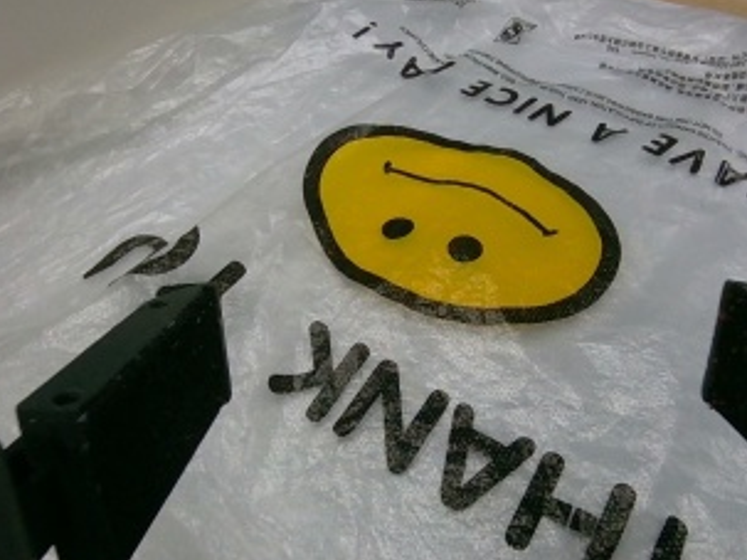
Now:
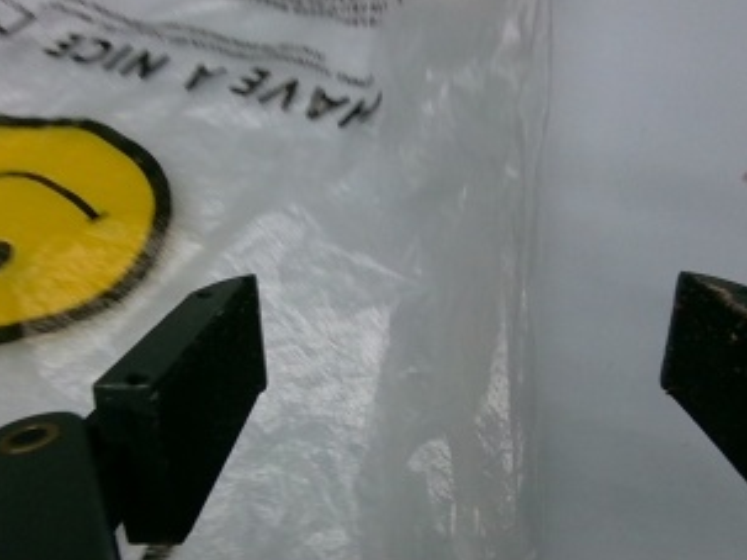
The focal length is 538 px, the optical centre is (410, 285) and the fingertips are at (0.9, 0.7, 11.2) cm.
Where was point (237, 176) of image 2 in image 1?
[667, 221]
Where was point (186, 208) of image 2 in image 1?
[627, 240]
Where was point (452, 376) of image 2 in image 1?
out of view
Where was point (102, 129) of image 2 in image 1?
[531, 161]
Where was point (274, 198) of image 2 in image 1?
[711, 246]
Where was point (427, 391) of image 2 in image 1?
out of view
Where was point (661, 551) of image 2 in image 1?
out of view
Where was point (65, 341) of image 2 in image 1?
[536, 333]
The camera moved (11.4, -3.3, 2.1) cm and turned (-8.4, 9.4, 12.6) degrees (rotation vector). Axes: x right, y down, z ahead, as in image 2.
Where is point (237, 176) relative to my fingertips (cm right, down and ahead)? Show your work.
Same point in image 1: (667, 221)
Lens distortion: small
Without the rotation = (667, 221) rotated by (8.4, -9.4, -12.6) degrees = (545, 101)
Parallax in x = 545 - 237 = 308 px
Pixels from centre = 545 - 410 = 135 px
Depth = (focal length * move right - pixels from centre * move ahead) / parallax = (538 * 11.4 - 135 * 2.1) / 308 = (6133.2 - 283.5) / 308 = 5849.7 / 308 = 19.0 cm
Right of the camera = (x - centre x) * depth / focal length = (237 - 410) * 19.0 / 538 = -6.1 cm
Down from the camera = (y - centre y) * depth / focal length = (176 - 285) * 19.0 / 538 = -3.8 cm
From the fingertips = (right, down, depth) - fingertips = (-6.1, -3.8, 19.0) - (0.9, 0.7, 11.2) = (-7.0, -4.5, 7.8) cm
If I closed now, would that point be between the fingertips? no
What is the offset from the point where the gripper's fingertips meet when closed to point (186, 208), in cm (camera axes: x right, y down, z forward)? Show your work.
Same point in image 1: (627, 240)
Lens distortion: small
Without the rotation = (627, 240) rotated by (8.4, -9.4, -12.6) degrees = (512, 127)
Parallax in x = 512 - 186 = 326 px
Pixels from centre = 512 - 410 = 102 px
Depth = (focal length * move right - pixels from centre * move ahead) / parallax = (538 * 11.4 - 102 * 2.1) / 326 = (6133.2 - 214.2) / 326 = 5919 / 326 = 18.2 cm
Right of the camera = (x - centre x) * depth / focal length = (186 - 410) * 18.2 / 538 = -7.6 cm
Down from the camera = (y - centre y) * depth / focal length = (208 - 285) * 18.2 / 538 = -2.6 cm
From the fingertips = (right, down, depth) - fingertips = (-7.6, -2.6, 18.2) - (0.9, 0.7, 11.2) = (-8.5, -3.3, 7.0) cm
If I closed now, would that point be between the fingertips? no
